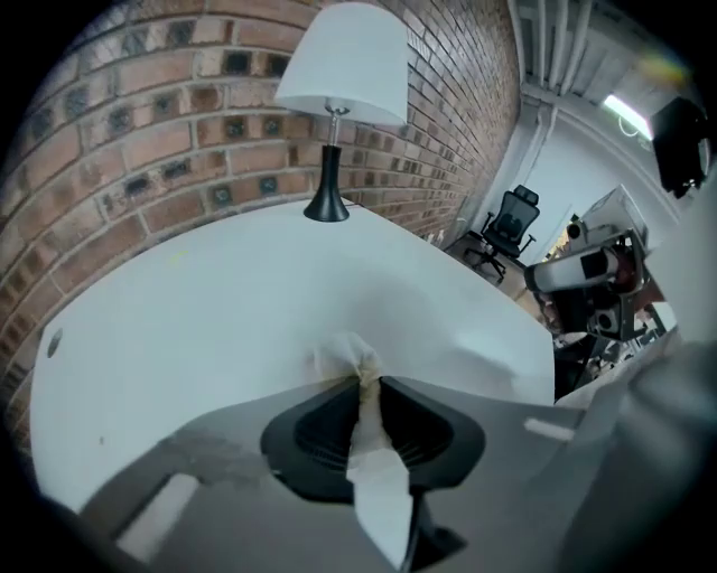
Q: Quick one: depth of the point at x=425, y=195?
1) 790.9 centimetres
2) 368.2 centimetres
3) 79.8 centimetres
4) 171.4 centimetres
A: 3)
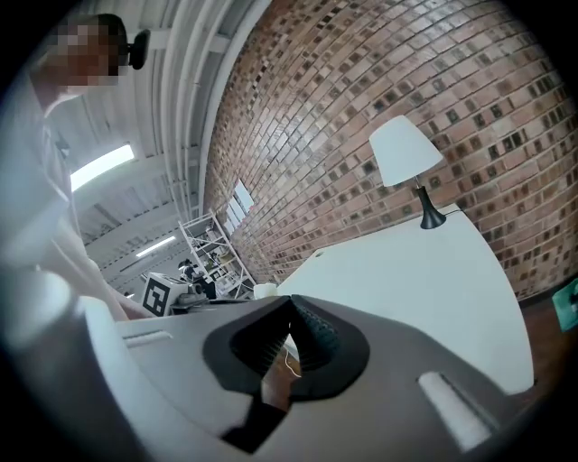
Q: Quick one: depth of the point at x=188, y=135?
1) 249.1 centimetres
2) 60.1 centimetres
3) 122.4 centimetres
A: 3)
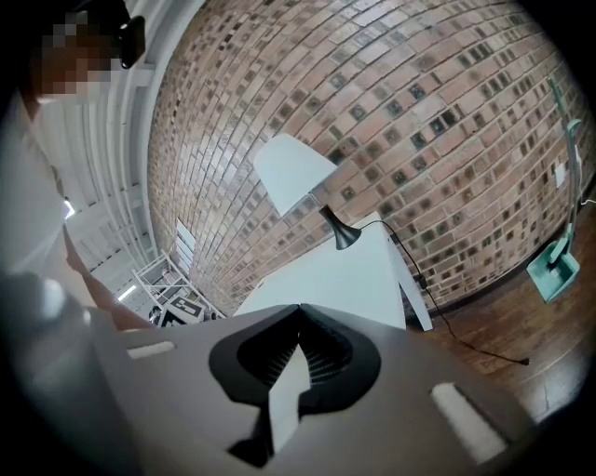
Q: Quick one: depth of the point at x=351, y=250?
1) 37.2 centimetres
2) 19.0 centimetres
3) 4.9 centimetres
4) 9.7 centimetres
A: 1)
